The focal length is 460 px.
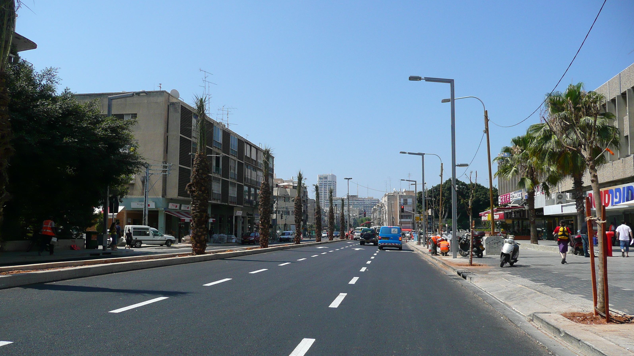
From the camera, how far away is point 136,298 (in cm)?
872

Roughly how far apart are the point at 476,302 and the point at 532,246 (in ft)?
84.1

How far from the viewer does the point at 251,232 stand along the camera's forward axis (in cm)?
7128

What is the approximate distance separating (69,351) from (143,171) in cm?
4106

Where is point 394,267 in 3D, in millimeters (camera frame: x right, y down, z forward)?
(3312, 3799, 19781)

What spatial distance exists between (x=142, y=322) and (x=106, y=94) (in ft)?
160

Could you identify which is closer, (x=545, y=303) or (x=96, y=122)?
(x=545, y=303)

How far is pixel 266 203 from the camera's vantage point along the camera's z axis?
36.9 meters

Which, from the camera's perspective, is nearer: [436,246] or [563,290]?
[563,290]

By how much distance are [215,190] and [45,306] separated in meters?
51.6

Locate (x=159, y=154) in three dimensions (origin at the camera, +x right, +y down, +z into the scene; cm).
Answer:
(-1630, -244, 4790)

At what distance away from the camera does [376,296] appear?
10391 mm

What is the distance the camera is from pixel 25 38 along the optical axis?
2693cm

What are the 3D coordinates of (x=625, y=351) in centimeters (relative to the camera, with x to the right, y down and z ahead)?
(359, 203, 543)

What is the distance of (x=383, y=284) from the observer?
1281 cm

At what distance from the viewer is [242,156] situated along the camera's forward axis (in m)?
68.6

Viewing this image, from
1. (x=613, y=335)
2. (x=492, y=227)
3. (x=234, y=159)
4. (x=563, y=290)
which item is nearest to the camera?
(x=613, y=335)

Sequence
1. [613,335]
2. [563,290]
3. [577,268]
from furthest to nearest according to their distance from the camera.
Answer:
[577,268], [563,290], [613,335]

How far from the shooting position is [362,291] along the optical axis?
11077 millimetres

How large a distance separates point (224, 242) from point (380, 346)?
4834 cm

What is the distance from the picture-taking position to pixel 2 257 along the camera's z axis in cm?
2121

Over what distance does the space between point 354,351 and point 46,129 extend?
22.5 m

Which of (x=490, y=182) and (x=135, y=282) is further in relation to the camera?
(x=490, y=182)
